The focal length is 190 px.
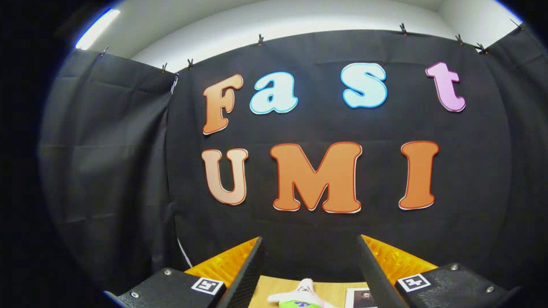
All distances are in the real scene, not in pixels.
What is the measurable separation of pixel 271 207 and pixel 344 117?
0.545 m

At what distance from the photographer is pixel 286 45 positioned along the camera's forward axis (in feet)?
2.928

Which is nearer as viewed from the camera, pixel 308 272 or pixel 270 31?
pixel 308 272

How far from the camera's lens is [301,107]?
802mm

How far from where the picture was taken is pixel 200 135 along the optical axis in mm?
1044

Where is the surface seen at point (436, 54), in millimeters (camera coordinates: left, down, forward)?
(-776, -613, 545)

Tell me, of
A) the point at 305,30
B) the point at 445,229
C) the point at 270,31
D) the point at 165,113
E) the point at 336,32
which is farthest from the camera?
the point at 165,113

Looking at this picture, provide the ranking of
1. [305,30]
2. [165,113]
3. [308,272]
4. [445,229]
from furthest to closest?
1. [165,113]
2. [305,30]
3. [308,272]
4. [445,229]

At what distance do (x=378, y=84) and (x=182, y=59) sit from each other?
1.599 meters

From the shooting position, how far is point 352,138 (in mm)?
697

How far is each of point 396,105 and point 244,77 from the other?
31.25 inches

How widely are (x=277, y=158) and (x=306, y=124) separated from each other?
0.695 feet

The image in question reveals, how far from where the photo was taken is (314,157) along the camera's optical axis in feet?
2.455

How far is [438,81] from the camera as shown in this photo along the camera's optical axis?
21.50 inches

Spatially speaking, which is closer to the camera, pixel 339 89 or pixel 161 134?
pixel 339 89

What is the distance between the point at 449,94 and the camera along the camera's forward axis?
20.50 inches

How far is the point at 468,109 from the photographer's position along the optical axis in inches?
18.69

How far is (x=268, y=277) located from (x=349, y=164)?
0.689 m

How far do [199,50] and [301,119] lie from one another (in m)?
1.277

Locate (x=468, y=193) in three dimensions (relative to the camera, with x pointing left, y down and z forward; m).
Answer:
(-0.797, 0.187, 0.449)

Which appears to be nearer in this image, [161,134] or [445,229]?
[445,229]

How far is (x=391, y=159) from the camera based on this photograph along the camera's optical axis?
24.51 inches

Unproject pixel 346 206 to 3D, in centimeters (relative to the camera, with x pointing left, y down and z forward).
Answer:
(-27.8, 23.8, 67.1)
